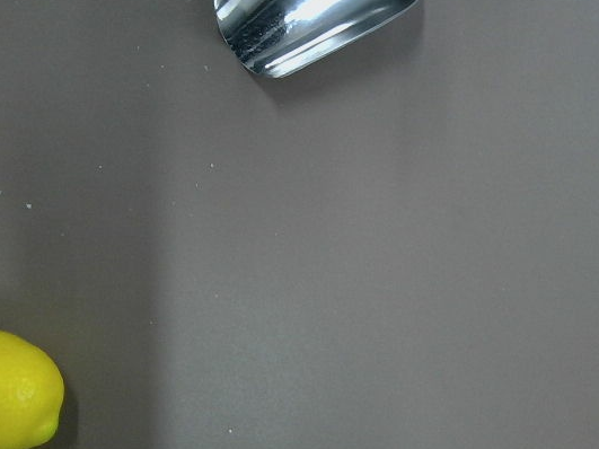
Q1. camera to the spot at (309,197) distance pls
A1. 14 inches

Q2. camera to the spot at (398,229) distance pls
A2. 14 inches

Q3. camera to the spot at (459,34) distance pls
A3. 14 inches

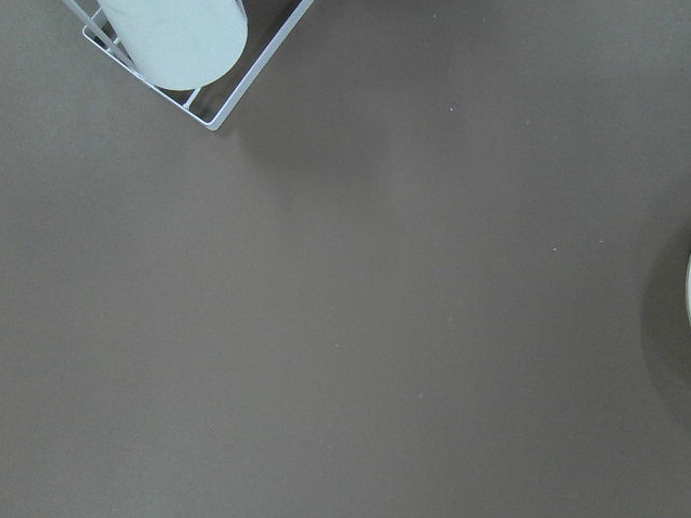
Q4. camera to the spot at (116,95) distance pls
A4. 16 inches

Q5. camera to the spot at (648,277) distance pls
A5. 15 inches

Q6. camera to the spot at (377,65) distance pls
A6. 16 inches

